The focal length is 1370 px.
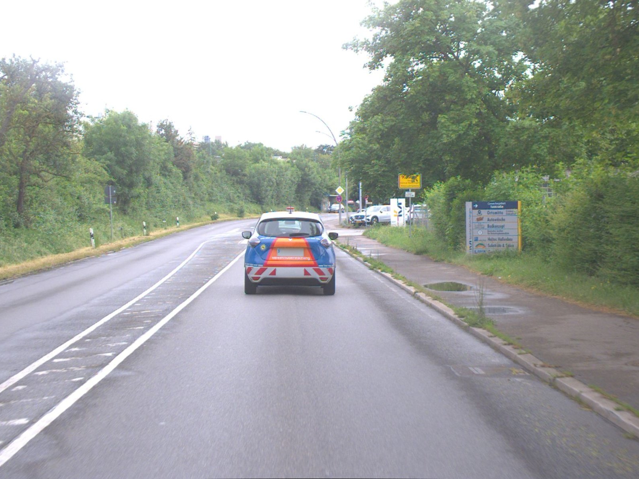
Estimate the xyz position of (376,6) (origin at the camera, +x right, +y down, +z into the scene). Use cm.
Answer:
(181, -741, 4377)

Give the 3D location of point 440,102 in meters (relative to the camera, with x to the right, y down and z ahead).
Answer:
(3.93, -4.42, 44.36)

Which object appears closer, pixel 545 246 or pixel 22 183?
pixel 545 246

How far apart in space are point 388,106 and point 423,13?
3124 millimetres

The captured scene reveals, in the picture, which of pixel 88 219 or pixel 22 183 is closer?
pixel 22 183

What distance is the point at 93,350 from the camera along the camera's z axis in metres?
14.8

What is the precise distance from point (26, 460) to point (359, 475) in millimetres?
2019

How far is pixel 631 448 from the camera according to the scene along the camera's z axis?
29.4 feet

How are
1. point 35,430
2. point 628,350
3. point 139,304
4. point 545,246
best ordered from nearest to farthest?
point 35,430 < point 628,350 < point 139,304 < point 545,246

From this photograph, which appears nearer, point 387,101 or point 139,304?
point 139,304

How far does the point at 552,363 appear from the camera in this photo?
13.4 meters

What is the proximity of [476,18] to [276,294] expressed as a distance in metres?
19.5

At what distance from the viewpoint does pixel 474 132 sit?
134ft

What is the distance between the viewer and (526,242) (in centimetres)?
3543

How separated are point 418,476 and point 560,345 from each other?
733 cm

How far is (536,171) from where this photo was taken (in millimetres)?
38527

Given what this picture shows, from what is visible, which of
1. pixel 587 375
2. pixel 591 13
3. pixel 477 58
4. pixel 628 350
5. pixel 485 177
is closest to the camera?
pixel 587 375

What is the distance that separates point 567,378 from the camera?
480 inches

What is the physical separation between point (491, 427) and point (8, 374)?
5.27 metres

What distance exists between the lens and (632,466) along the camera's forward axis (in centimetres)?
838

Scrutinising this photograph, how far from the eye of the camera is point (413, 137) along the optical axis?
4300 cm

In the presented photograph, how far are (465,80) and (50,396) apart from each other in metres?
31.3

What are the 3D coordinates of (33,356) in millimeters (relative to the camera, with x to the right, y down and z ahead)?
(-3000, 1222, 14356)
